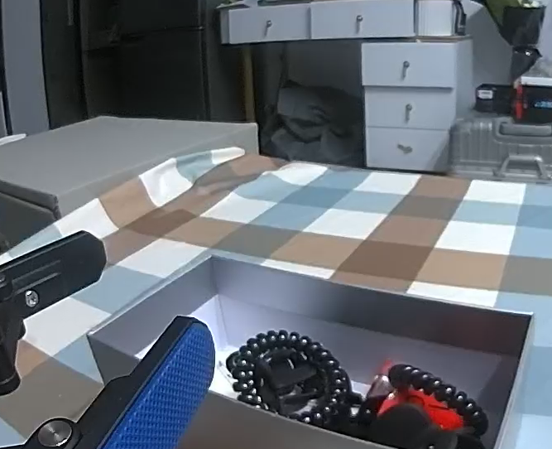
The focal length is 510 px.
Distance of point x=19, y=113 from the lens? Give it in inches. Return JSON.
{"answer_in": 114.5}
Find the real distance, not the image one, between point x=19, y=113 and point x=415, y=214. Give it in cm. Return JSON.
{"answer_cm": 308.2}
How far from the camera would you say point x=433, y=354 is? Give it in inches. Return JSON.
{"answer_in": 9.2}
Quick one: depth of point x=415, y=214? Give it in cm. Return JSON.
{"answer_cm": 49.3}
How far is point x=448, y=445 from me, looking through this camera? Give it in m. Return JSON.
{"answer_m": 0.162}
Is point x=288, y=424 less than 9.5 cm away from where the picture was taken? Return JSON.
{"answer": false}
